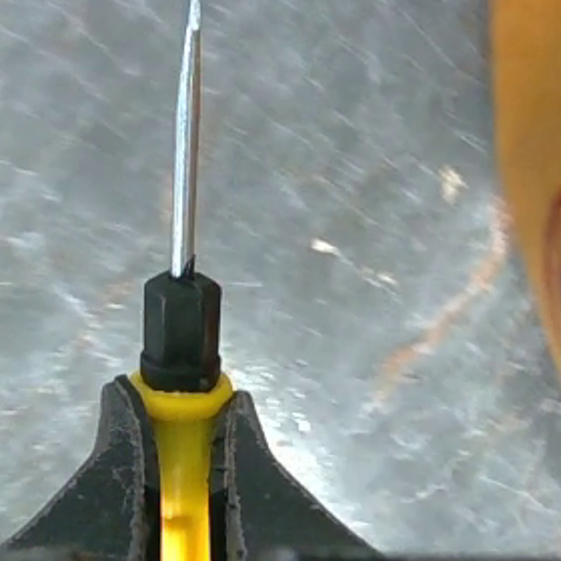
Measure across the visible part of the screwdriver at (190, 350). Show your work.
Actual size: about 1.3 cm
Opposite edges: (141, 355), (217, 348)
Size in the image = sqrt((217 - 141)^2 + (355 - 348)^2) = 76 px
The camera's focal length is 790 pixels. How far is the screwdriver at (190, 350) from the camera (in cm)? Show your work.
Distance from the camera = focal length * actual size / size in the image = 790 * 1.3 / 76 = 13.5 cm
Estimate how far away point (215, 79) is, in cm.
27.7
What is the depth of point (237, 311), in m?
0.295
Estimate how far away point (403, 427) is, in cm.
28.6
